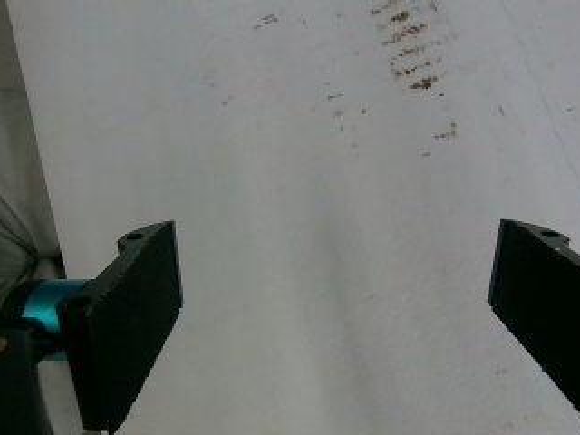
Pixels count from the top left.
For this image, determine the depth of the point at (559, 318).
7.9 centimeters
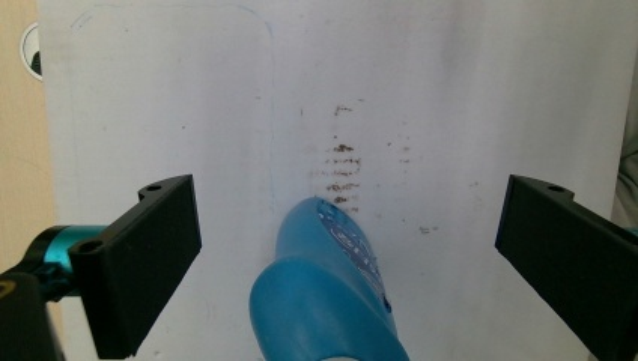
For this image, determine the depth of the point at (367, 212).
29.0 centimeters
